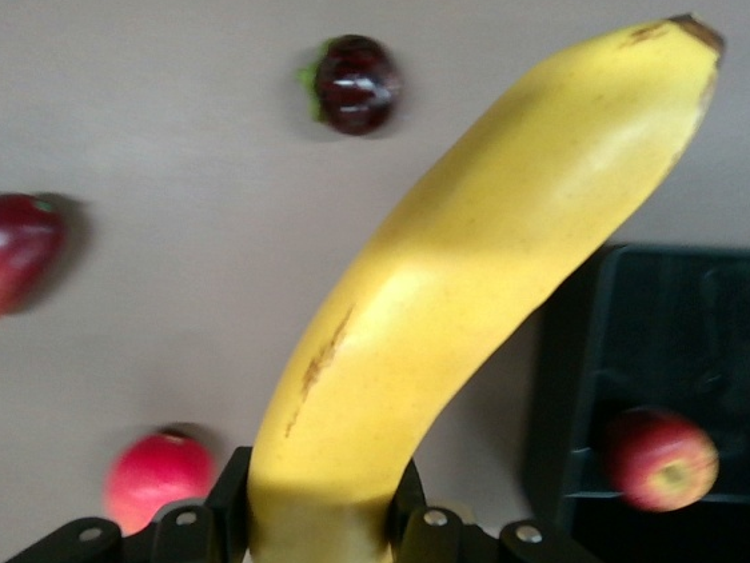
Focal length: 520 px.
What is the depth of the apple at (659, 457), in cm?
38.1
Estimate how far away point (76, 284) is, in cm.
39.5
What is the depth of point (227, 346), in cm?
40.9
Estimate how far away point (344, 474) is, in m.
0.12
